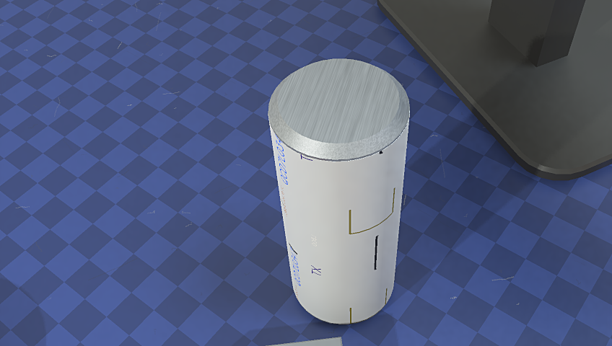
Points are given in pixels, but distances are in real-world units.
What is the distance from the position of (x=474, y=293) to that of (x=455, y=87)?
147 millimetres

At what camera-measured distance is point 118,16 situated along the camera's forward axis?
505mm

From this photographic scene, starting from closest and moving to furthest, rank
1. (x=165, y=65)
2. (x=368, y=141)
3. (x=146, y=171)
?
(x=368, y=141) → (x=146, y=171) → (x=165, y=65)

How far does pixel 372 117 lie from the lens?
0.234 metres

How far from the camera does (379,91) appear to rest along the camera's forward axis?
0.242 meters

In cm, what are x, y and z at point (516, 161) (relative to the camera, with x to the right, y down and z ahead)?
(12.5, -0.7, 38.7)

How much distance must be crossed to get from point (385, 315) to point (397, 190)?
96mm

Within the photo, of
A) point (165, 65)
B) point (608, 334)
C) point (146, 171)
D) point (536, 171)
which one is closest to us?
point (608, 334)

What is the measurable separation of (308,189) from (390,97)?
46 mm

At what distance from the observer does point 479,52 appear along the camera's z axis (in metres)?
0.439

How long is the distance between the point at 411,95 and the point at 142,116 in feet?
0.588

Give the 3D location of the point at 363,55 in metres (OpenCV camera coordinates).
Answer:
(0.040, -0.083, 0.459)

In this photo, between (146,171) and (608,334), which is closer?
(608,334)

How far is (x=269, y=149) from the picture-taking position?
1.337 ft

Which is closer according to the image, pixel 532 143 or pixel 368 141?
pixel 368 141

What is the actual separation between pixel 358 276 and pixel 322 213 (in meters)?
0.050

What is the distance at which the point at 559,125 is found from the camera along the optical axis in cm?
39.3

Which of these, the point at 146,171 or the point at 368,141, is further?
the point at 146,171

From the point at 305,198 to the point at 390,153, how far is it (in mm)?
38

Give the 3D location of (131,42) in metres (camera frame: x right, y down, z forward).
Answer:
(-0.129, -0.097, 0.483)

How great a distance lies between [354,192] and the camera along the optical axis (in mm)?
242

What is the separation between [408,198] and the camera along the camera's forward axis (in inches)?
14.84

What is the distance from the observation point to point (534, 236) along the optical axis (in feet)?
1.167
